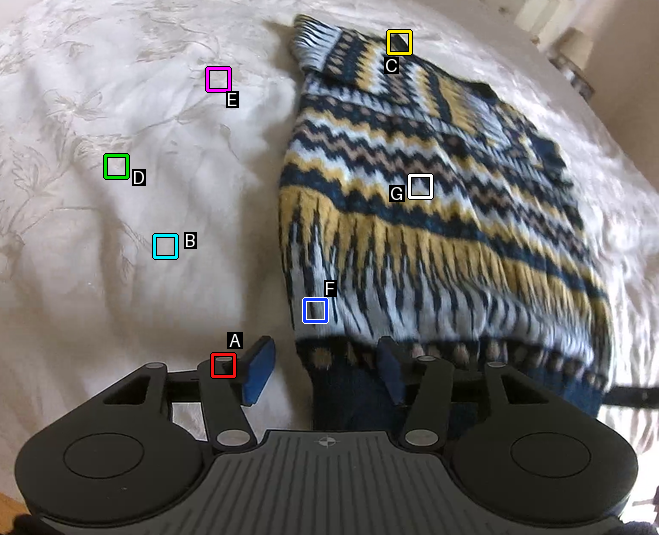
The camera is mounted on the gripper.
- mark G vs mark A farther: mark G
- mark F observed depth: 152 millimetres
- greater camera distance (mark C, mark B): mark C
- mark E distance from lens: 237 millimetres
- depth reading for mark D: 166 millimetres
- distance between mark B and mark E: 178 millimetres
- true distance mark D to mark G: 221 millimetres
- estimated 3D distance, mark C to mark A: 483 millimetres
